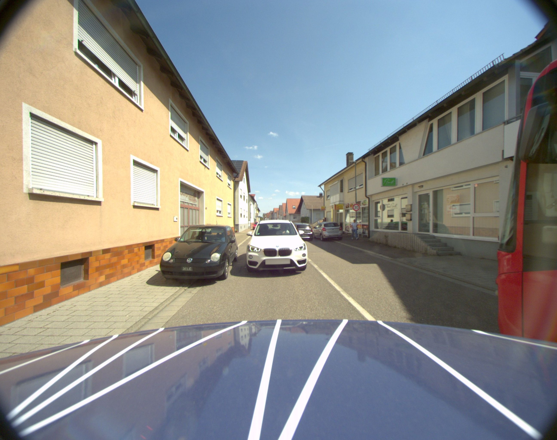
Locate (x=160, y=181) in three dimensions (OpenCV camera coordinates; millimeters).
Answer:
(-4276, -1477, 7019)

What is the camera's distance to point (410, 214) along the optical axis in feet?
36.3

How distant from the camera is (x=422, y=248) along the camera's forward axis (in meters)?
8.98

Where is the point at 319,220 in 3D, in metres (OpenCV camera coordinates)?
(7.26, -0.34, 35.63)

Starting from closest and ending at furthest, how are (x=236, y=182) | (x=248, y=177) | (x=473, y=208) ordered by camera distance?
(x=473, y=208) < (x=236, y=182) < (x=248, y=177)

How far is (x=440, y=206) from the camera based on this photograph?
32.0ft

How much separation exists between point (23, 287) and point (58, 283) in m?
0.63

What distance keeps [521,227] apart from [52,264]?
12460mm

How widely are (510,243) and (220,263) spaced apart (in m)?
9.71

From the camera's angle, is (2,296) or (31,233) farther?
(31,233)

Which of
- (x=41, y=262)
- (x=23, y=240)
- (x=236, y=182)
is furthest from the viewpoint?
(x=236, y=182)

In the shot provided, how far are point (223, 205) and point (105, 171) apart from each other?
12201 millimetres

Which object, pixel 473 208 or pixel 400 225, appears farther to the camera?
pixel 400 225

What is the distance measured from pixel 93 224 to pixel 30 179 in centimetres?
133

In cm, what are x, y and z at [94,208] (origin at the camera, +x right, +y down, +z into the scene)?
(-407, -31, 430)

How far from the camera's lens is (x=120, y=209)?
5.15 meters

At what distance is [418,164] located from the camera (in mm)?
10080

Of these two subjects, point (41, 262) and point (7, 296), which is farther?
point (41, 262)

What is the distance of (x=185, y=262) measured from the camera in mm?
4554

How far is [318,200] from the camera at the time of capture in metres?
46.5

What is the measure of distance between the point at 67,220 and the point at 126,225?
157 cm

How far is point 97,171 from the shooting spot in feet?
14.6

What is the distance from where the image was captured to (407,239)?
32.6 feet
